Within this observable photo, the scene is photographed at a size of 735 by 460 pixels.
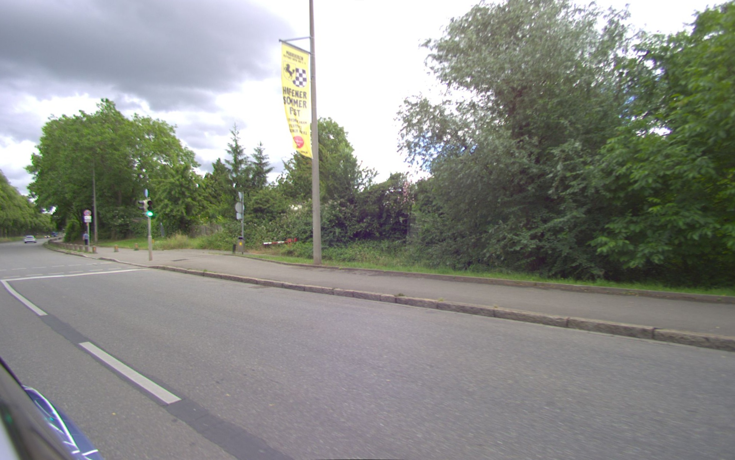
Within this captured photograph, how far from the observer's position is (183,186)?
3673 centimetres

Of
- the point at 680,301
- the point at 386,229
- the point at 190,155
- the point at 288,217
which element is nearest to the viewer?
the point at 680,301

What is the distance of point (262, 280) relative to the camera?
1166 centimetres

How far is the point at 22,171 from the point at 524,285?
69.5 metres

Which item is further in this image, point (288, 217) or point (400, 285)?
point (288, 217)

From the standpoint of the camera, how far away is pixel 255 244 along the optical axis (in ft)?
87.4

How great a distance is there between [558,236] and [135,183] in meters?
45.8

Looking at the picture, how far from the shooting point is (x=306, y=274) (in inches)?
487

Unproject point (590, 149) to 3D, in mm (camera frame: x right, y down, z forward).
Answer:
(5811, -1959, 9706)

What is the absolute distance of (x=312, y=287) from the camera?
10.0m

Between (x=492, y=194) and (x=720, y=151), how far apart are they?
5164 mm

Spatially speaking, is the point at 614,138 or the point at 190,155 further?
the point at 190,155

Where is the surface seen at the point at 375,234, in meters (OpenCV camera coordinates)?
(0.89, 0.35, 24.93)

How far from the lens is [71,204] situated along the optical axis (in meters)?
52.5

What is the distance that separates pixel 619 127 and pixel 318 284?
28.4 feet

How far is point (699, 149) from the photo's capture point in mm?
7347

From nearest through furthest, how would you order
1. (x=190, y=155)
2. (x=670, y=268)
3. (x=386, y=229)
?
(x=670, y=268)
(x=386, y=229)
(x=190, y=155)

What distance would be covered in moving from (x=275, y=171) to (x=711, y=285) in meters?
27.7

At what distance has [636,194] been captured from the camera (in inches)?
360

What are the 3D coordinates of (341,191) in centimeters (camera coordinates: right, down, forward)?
(-135, -237, 2546)

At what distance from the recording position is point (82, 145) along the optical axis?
39.9 meters

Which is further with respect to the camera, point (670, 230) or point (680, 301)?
point (670, 230)

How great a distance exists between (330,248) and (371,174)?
5751mm
